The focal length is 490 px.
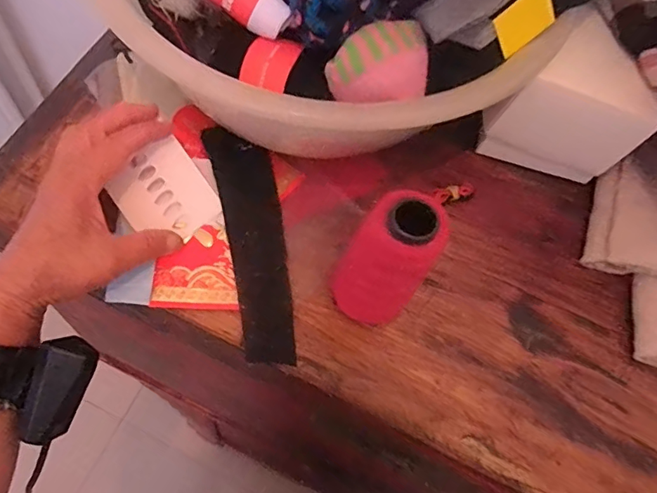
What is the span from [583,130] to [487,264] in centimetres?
11.6

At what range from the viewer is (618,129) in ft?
1.242

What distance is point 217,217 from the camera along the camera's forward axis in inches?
13.85

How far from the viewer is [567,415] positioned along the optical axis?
1.103ft

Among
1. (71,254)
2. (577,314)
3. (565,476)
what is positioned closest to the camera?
(71,254)

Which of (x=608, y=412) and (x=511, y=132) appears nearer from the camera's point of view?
(x=608, y=412)

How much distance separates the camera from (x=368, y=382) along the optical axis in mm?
325

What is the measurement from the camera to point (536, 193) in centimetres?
41.8

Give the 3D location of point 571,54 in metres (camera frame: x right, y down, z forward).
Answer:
(0.165, -0.130, 0.374)

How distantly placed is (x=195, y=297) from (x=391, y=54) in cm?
19.7

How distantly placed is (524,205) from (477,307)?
102 millimetres

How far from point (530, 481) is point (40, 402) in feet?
1.046

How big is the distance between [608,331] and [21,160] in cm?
45.6

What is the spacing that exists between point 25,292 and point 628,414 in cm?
40.1

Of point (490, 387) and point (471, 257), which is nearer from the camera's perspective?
point (490, 387)

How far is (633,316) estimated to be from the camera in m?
0.373

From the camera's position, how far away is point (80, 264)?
290 millimetres

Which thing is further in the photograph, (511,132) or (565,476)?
(511,132)

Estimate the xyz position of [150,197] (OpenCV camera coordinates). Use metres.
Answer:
(-0.132, -0.035, 0.349)

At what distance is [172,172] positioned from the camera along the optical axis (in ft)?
1.164

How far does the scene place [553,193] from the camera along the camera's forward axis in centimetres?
42.0

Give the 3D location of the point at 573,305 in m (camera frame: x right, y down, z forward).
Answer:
(0.174, 0.045, 0.371)

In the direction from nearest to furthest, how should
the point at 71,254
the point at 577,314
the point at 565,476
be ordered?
the point at 71,254 < the point at 565,476 < the point at 577,314
